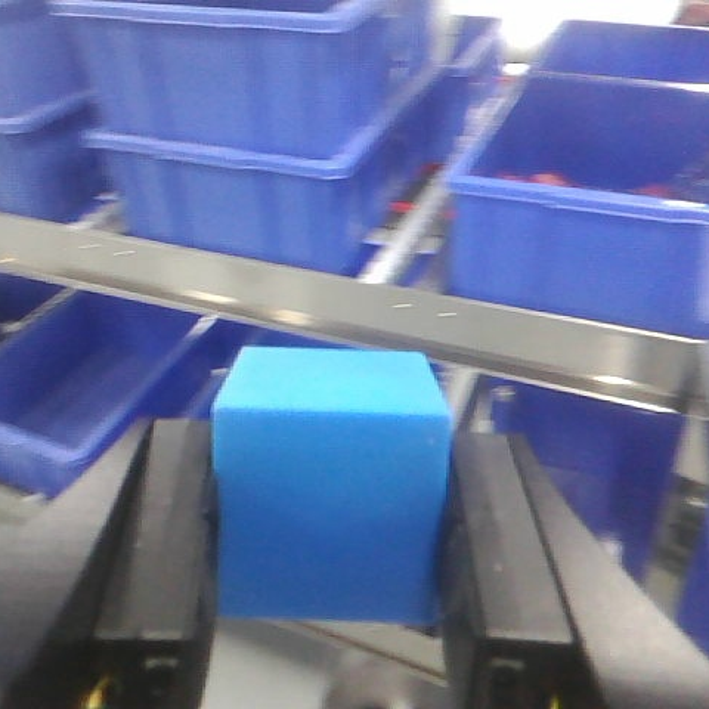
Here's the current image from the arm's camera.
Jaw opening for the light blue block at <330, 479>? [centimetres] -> 3.3 cm
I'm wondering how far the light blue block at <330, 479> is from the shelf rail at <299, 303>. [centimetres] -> 86.8 cm
